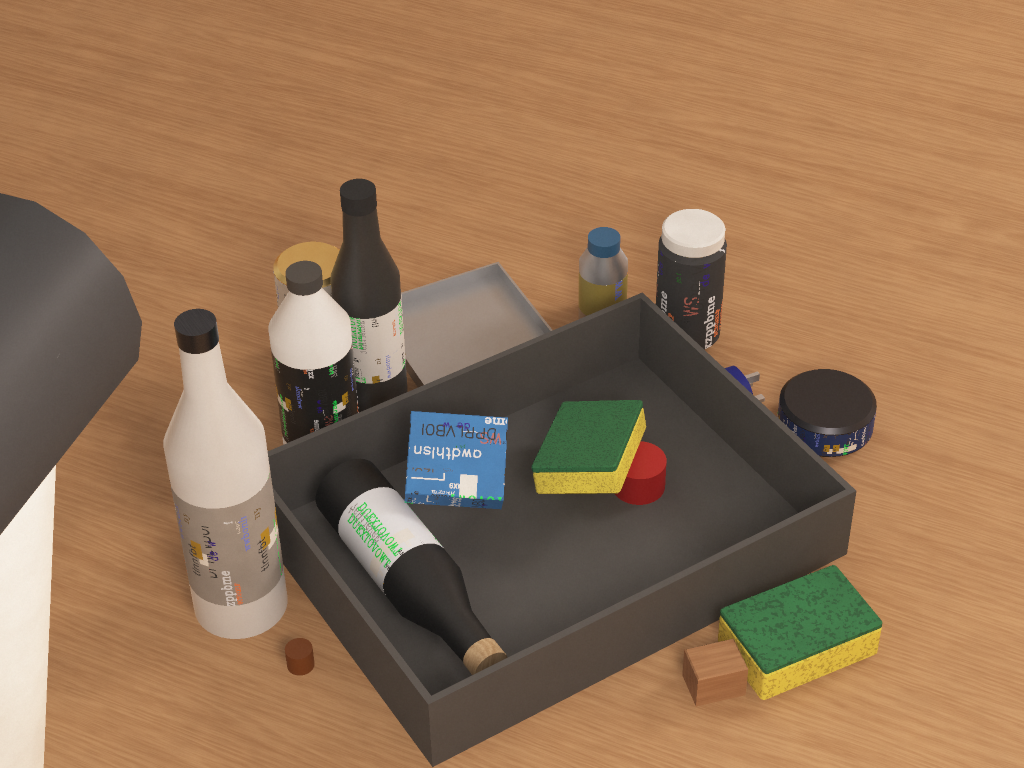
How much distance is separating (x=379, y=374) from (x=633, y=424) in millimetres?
236

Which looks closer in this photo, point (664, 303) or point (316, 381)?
point (316, 381)

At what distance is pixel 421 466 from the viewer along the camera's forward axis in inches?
61.50

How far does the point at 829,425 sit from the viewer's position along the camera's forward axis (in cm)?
166.7

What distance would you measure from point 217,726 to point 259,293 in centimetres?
52.3

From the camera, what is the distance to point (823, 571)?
153.7 centimetres

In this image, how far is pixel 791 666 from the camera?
1476mm

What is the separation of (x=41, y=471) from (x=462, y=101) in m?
1.373

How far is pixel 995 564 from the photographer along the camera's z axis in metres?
1.592

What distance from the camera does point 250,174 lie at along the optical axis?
201.1 cm

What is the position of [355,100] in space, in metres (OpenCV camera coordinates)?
(-0.172, -0.311, 2.110)

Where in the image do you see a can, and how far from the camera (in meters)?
[828, 411], 1.680 meters

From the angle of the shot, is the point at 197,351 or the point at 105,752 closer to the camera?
the point at 197,351

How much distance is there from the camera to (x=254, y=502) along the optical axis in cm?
145.7

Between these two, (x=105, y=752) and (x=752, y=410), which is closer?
(x=105, y=752)

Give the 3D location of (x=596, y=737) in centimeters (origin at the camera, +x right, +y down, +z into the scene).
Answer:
(6.4, 26.9, 146.6)

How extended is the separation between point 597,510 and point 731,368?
0.634 feet

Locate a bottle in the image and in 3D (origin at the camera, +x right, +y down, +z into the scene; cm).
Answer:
[602, 272], at (8.3, -10.3, 177.1)

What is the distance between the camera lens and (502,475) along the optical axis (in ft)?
5.133
